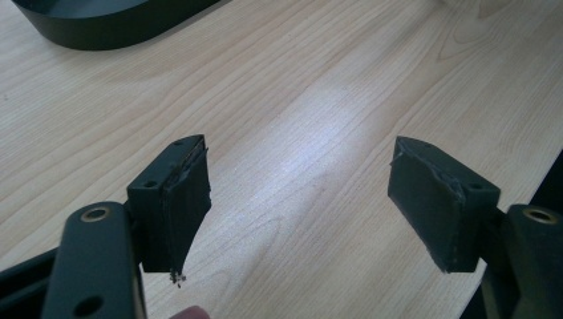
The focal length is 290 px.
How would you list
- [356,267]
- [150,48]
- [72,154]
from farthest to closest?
[150,48] > [72,154] > [356,267]

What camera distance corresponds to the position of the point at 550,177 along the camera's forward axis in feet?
0.597

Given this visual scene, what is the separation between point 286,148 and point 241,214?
0.053 metres

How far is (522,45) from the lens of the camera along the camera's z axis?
9.33 inches

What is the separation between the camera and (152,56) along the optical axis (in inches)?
9.13

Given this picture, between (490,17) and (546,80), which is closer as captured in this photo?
(546,80)

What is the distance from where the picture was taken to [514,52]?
23.4cm

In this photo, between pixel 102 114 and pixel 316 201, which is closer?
pixel 316 201

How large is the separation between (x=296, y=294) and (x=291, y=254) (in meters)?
0.020

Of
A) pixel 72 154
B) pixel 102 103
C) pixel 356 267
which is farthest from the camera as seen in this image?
pixel 102 103

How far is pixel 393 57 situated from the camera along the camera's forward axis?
0.231 meters

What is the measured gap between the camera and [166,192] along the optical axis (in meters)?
0.077

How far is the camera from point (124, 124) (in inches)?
7.92

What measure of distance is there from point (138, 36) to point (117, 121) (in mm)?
81

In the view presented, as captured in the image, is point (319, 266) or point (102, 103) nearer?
point (319, 266)

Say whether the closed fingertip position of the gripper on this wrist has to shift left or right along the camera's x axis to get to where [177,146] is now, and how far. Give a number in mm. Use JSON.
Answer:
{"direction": "left", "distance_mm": 40}

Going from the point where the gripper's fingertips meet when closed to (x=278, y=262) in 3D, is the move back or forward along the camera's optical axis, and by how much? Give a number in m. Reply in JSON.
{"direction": "forward", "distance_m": 0.050}

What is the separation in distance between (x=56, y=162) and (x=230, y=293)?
0.143m

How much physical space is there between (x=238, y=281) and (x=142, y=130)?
120 mm

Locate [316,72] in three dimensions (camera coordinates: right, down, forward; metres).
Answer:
(0.027, -0.068, 0.223)

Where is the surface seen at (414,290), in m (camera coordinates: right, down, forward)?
(0.070, 0.069, 0.151)

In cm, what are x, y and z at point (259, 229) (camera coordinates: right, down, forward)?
(-1.3, 4.0, 16.7)

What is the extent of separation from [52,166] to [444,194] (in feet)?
0.725

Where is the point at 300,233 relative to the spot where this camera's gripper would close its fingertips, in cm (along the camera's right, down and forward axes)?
(0.6, 4.7, 5.8)

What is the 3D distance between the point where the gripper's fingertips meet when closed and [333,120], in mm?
102

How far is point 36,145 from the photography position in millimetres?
193

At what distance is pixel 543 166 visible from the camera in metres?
0.185
